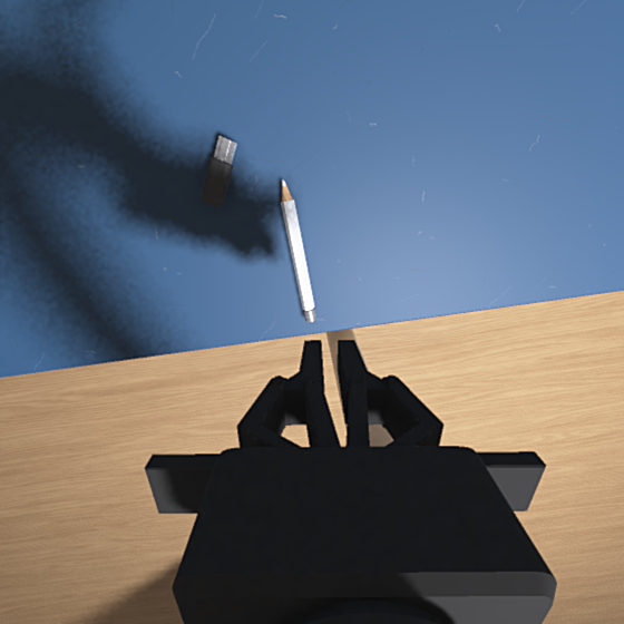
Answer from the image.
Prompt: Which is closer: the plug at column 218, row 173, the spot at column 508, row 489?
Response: spot at column 508, row 489

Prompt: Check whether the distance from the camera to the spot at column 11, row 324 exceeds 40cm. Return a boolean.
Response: False

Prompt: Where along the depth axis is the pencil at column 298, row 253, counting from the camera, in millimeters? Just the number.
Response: 245

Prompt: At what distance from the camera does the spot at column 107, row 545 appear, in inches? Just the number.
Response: 58.7

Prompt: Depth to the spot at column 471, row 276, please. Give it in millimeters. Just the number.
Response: 271

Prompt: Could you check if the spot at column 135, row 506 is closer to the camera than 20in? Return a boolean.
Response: False

